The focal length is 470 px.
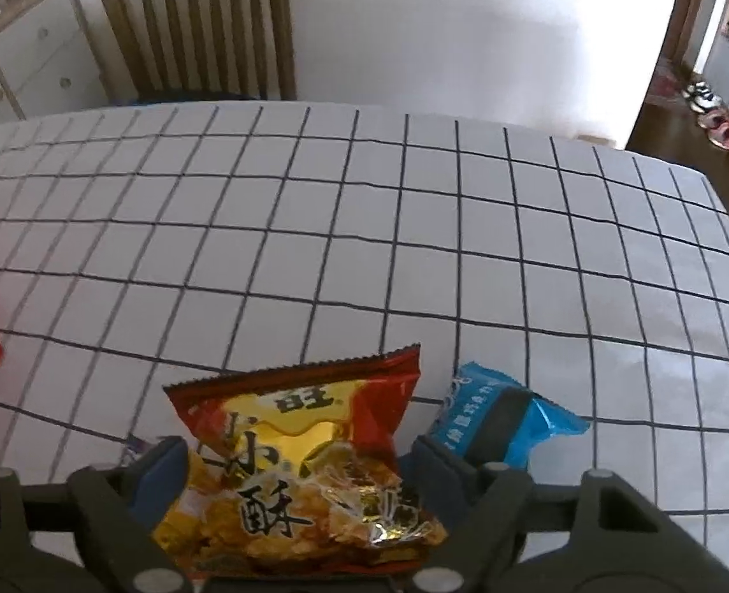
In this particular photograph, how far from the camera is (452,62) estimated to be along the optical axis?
2.963ft

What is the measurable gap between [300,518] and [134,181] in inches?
10.61

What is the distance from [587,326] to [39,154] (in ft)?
1.415

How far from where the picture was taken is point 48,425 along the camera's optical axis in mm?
199

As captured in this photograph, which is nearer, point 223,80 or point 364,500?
point 364,500

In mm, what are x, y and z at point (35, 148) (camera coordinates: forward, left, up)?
(334, 286, 140)

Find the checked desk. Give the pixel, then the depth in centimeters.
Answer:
(375,232), 27.3 centimeters

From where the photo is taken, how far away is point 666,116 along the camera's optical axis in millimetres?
1767

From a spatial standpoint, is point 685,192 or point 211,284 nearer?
point 211,284

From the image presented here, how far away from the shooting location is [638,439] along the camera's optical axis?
0.670 feet

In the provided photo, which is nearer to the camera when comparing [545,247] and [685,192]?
[545,247]

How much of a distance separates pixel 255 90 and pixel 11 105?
0.490 m

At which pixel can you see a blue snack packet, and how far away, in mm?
(508, 420), 164 mm

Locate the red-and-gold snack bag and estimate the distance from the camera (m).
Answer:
(304, 461), 0.134 m

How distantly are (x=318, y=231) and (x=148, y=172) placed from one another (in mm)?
140

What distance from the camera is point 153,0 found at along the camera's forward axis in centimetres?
77.2

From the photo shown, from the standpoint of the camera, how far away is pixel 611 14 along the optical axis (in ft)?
2.424

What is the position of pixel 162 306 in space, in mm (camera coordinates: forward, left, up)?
(242, 110, -4)

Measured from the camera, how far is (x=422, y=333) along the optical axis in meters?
0.236

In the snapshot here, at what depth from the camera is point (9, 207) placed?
293mm
